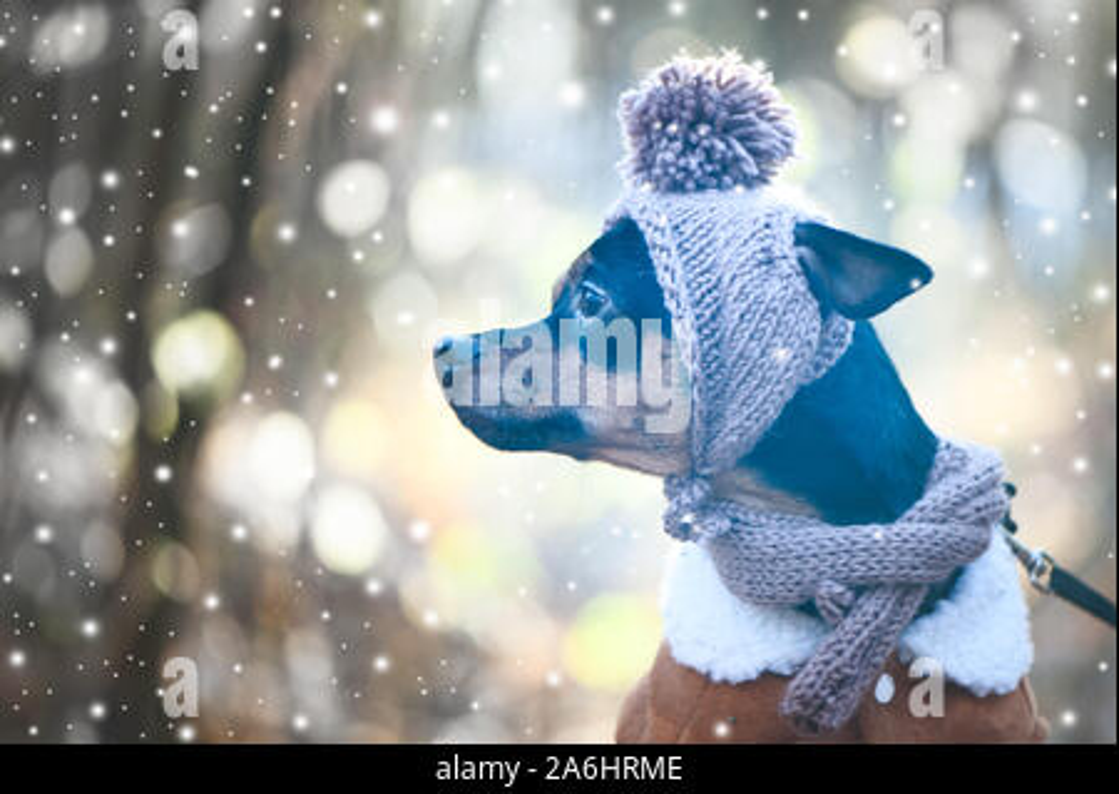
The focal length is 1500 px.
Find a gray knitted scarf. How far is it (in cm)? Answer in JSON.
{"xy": [846, 571], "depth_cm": 58.7}
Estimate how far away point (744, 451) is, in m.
0.59
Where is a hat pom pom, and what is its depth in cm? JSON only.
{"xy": [704, 128], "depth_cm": 61.7}
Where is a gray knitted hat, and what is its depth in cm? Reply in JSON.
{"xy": [724, 255], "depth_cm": 58.9}
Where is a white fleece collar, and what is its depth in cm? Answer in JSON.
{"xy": [792, 638], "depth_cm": 60.9}
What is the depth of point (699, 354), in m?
0.58
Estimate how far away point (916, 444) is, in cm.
61.6
